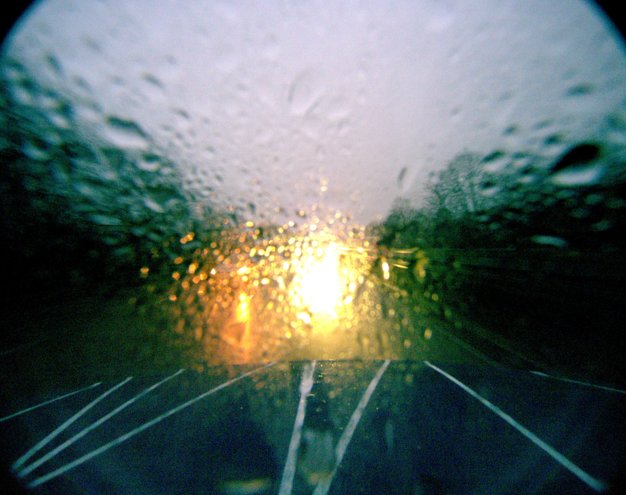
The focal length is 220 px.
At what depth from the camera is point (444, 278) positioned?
649 cm

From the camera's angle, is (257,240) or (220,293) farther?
(257,240)

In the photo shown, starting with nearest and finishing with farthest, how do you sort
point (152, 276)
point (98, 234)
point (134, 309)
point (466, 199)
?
point (134, 309)
point (98, 234)
point (152, 276)
point (466, 199)

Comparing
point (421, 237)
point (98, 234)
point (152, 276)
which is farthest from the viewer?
point (421, 237)

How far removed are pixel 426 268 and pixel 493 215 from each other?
2521 centimetres

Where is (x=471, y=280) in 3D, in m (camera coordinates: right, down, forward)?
(3.75, 0.72, 5.24)

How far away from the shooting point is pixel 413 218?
60.2m

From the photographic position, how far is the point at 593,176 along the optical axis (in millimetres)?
15215

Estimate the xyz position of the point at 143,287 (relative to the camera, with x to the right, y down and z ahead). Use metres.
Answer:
(-9.18, 2.01, 11.79)

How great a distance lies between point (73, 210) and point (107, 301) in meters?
10.0

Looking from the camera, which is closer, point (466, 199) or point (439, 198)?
point (466, 199)

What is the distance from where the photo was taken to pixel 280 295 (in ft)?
26.2

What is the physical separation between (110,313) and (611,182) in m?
28.7

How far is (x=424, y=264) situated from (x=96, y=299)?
45.1ft

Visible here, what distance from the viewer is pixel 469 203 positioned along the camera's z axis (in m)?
33.4

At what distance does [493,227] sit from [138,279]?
34.8 metres

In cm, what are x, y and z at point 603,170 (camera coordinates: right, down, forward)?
(1995, -548, 1513)

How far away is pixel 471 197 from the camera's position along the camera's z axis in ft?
108

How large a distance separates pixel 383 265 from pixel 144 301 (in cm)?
1228

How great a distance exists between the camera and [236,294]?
9.66 m

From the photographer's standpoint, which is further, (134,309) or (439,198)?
(439,198)

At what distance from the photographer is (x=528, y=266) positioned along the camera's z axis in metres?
3.97

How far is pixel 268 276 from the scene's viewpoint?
13942 mm
